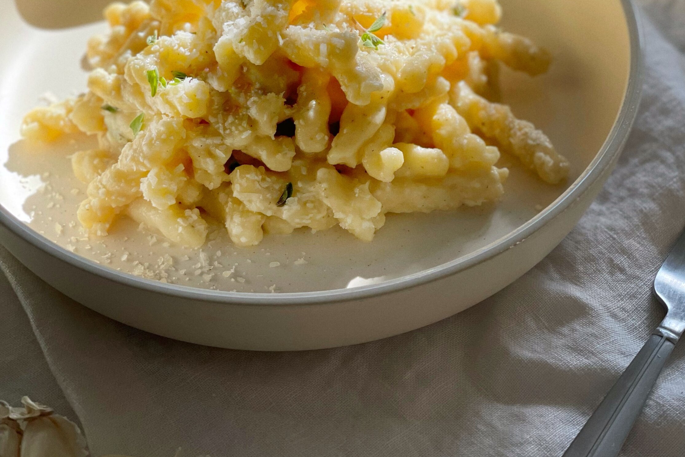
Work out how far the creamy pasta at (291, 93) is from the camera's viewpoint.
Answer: about 0.462 meters
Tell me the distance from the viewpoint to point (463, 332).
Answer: about 0.460 meters
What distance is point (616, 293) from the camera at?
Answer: about 0.469 meters
